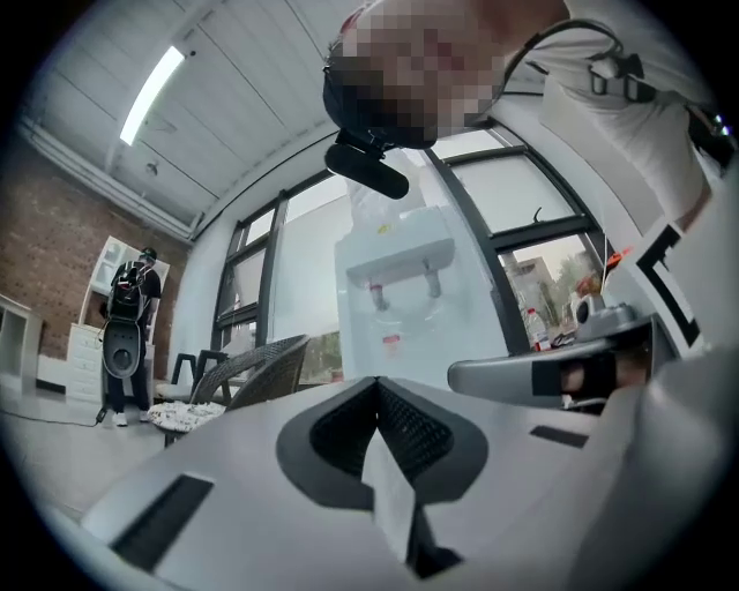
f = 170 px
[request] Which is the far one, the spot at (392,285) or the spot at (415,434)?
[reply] The spot at (392,285).
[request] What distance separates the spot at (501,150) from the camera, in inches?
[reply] 39.8 inches.
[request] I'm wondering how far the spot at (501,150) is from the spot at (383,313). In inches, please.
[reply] 69.2 inches.
